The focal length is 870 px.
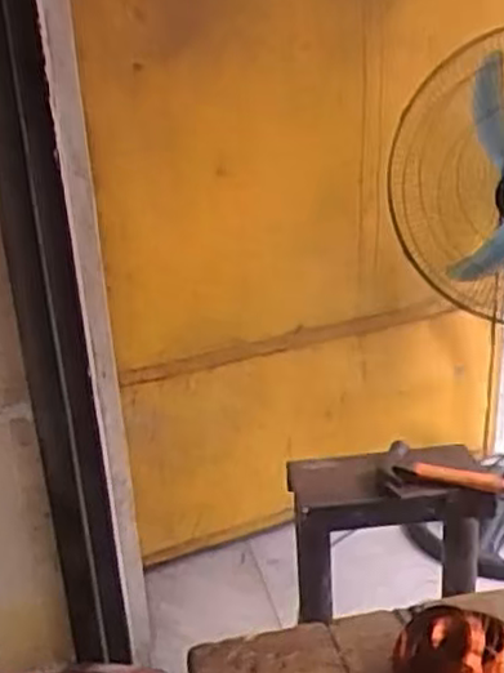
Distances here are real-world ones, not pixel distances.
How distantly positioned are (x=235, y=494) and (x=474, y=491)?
80.9 cm

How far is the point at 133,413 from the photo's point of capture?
1.713 m

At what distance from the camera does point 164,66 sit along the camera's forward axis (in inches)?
61.41

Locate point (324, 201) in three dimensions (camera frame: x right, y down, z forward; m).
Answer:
(0.146, -0.271, 1.809)

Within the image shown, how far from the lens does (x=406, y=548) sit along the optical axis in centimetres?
182.2

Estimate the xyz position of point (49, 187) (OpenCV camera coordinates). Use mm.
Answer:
(-236, -172, 1029)

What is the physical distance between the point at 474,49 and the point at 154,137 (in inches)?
21.84

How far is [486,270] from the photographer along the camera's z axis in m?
1.603

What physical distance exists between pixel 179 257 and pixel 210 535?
61.2 centimetres

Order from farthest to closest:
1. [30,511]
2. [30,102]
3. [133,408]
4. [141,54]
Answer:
[133,408] > [141,54] > [30,511] > [30,102]

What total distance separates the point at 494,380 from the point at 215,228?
786 millimetres

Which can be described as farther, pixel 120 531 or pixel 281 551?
pixel 281 551

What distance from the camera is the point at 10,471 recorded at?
111.6cm

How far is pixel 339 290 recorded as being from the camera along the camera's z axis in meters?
1.839

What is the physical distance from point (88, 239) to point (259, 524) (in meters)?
0.981

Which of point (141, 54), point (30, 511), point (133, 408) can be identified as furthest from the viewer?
point (133, 408)

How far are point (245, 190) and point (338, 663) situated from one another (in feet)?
4.159

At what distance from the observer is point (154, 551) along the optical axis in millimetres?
1786

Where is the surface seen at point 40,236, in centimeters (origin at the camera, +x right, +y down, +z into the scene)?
(-25.3, -11.9, 105.0)

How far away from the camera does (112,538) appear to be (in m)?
1.155

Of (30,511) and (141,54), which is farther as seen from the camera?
(141,54)

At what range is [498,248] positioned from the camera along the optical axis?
1.512 meters

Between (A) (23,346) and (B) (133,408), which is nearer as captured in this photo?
(A) (23,346)
